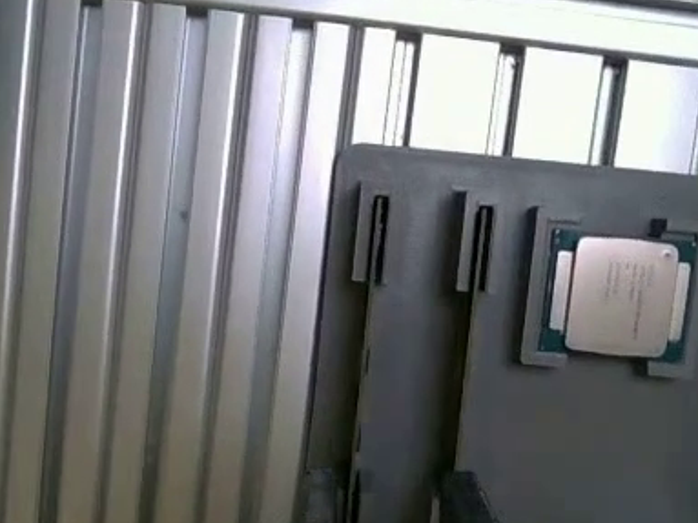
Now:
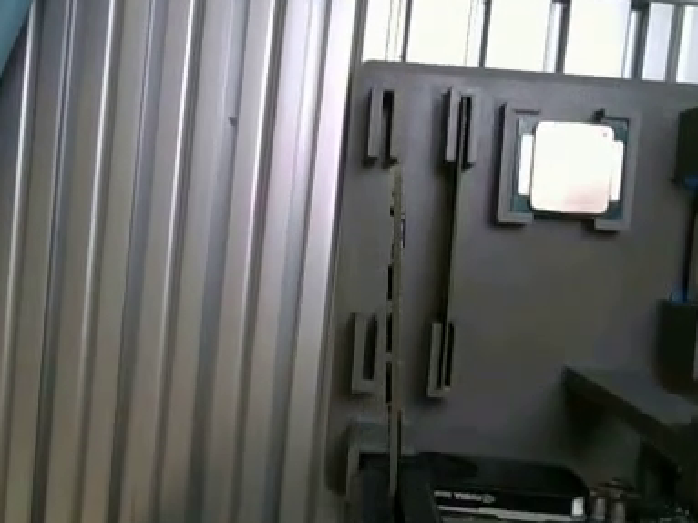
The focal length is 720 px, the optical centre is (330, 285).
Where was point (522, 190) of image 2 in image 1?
[554, 324]
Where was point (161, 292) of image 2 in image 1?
[89, 433]
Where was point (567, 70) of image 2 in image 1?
[619, 158]
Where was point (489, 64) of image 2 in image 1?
[518, 149]
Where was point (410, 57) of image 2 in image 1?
[415, 138]
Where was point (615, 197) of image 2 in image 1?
[675, 336]
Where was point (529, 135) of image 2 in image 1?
[567, 252]
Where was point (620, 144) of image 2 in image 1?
[686, 267]
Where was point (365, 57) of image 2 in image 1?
[355, 137]
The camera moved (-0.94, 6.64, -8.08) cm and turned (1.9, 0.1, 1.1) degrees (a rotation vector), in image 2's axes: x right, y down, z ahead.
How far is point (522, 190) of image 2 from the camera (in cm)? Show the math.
Same point in image 1: (554, 324)
Lens distortion: small
Without the rotation = (554, 324) rotated by (-1.9, -0.1, -1.1) degrees = (554, 344)
Shift in y = 344 - 190 = 154 px
Pixels from centre = 344 - 285 = 59 px
Depth = (focal length * move down - pixels from centre * move ahead) / shift = (720 * 6.64 - 59 * (-8.08)) / 154 = (4780.8 - (-476.72)) / 154 = 5257.52 / 154 = 34.1 cm
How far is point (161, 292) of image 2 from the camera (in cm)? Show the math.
Same point in image 1: (89, 433)
Lens distortion: small
Without the rotation = (89, 433) rotated by (-1.9, -0.1, -1.1) degrees = (89, 463)
Shift in y = 463 - 292 = 171 px
Pixels from centre = 463 - 285 = 178 px
Depth = (focal length * move down - pixels from centre * move ahead) / shift = (720 * 6.64 - 178 * (-8.08)) / 171 = (4780.8 - (-1438.24)) / 171 = 6219.04 / 171 = 36.4 cm
